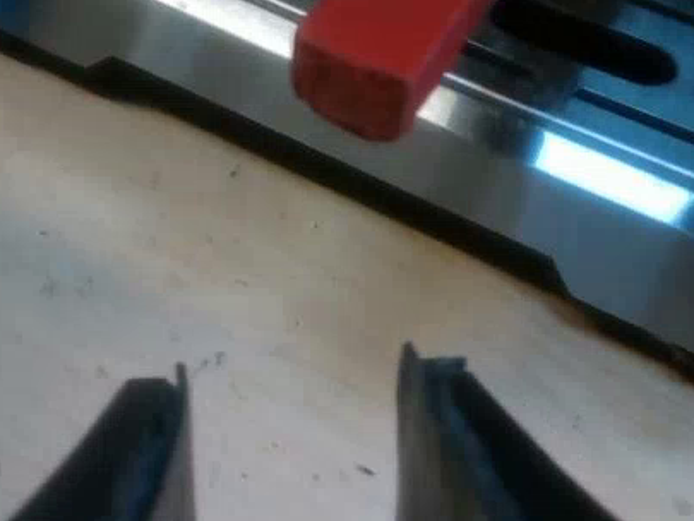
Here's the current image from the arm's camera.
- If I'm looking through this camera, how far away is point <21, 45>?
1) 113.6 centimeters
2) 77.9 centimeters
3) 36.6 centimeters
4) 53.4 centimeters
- 3)
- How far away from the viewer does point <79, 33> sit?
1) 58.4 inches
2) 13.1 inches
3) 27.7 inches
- 2)
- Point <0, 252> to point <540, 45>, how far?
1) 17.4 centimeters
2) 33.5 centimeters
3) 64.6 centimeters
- 1)
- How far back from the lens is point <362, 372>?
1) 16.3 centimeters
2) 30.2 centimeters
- 2)
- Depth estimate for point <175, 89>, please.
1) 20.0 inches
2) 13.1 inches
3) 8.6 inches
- 2)
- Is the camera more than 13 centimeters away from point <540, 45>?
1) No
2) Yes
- 2)
